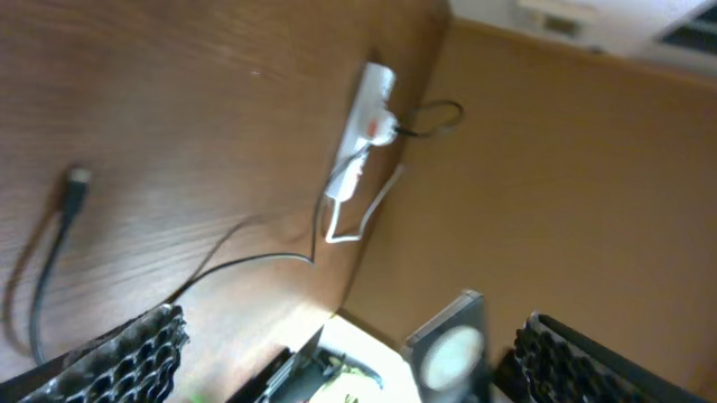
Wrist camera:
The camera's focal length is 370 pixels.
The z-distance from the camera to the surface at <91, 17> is 17.9 cm.
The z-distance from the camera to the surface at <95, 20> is 18.1 cm.
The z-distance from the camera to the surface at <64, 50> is 17.4 cm.
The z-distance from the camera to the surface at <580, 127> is 76.5 cm.
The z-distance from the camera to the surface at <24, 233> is 19.0 cm.
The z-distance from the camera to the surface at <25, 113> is 17.0 cm.
